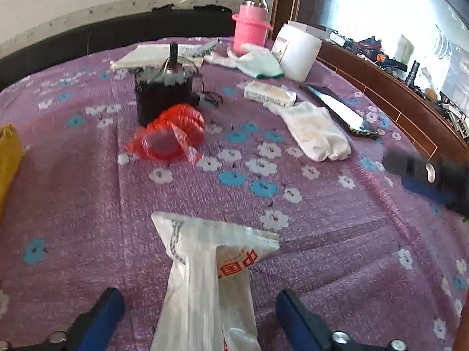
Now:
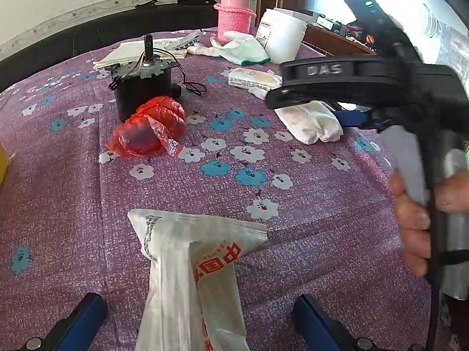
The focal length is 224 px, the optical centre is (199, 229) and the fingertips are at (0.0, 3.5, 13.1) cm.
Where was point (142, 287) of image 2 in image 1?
[160, 286]
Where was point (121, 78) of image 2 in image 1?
[147, 83]
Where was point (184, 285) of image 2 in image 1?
[210, 285]
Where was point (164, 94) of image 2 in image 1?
[185, 102]
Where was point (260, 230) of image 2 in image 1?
[273, 240]
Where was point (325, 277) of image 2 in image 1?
[328, 286]
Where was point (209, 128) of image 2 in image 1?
[225, 139]
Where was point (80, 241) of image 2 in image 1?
[99, 238]
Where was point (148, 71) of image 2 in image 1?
[172, 79]
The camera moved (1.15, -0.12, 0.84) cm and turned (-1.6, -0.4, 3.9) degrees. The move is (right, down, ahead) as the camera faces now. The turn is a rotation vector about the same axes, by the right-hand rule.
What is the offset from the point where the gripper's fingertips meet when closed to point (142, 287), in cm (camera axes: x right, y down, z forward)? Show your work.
Same point in image 1: (160, 286)
Lens distortion: small
With the camera's turn undone = (160, 286) rotated by (1.6, 0.4, -3.9) degrees = (166, 282)
Parallax in x = 166 - 142 = 24 px
Pixels from centre = 166 - 199 = -33 px
Depth = (focal length * move right - pixels from centre * move ahead) / parallax = (224 * 1.15 - (-33) * 0.84) / 24 = (257.6 - (-27.72)) / 24 = 285.32 / 24 = 11.9 cm
Right of the camera: about -3.2 cm
Down from the camera: about 3.2 cm
From the fingertips = (right, down, depth) - fingertips = (-3.2, 3.2, 11.9) - (0.0, 3.5, 13.1) = (-3.2, -0.3, -1.2) cm
Between the fingers? maybe
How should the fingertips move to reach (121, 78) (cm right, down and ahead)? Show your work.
Same point in image 1: (147, 83)
Lens distortion: too large to triangulate
Estimated depth: about 15.4 cm
Right of the camera: about -6.8 cm
Down from the camera: about -13.3 cm
From the fingertips = (right, down, depth) - fingertips = (-6.8, -13.3, 15.4) - (0.0, 3.5, 13.1) = (-6.8, -16.8, 2.3) cm
Between the fingers? no
